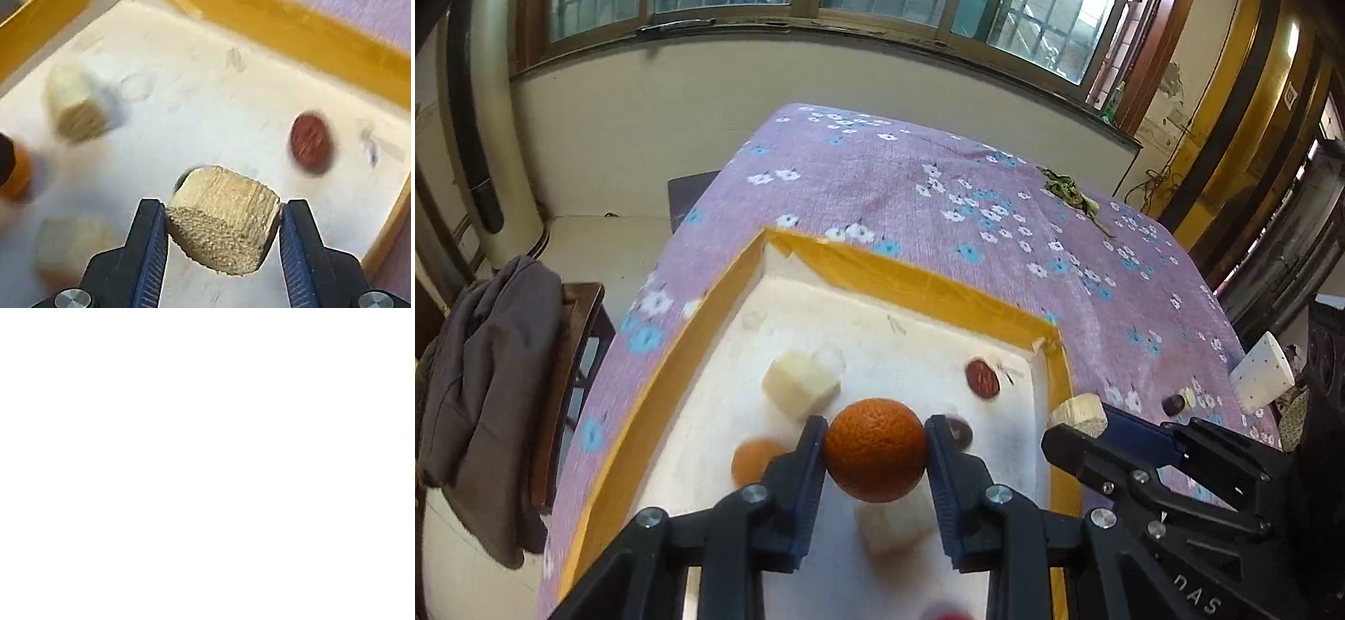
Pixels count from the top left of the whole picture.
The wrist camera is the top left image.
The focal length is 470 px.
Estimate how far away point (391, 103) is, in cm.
21.7
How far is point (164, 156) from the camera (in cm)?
22.8
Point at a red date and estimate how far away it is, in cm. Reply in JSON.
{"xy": [312, 144], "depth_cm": 20.4}
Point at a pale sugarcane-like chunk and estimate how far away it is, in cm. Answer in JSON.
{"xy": [226, 232], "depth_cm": 10.6}
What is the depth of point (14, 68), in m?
0.269
